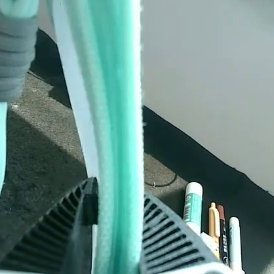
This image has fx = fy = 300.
What is the distance between the camera and pixel (150, 250)? Answer in a sentence.
Answer:
The range from the camera to pixel (150, 250) is 9.0 cm.
Work out how far pixel (138, 261) is from the camera's viewpoint. Answer in a sentence.
Answer:
Seen from the camera, pixel (138, 261) lies at a depth of 9.2 cm.
depth of pixel (192, 147) relative to pixel (1, 203), how much more
Answer in a sentence.
Answer:
Pixel (192, 147) is farther from the camera than pixel (1, 203) by 22.4 cm.
how about pixel (260, 163), is it farther than 90 cm from the camera
Answer:
No.
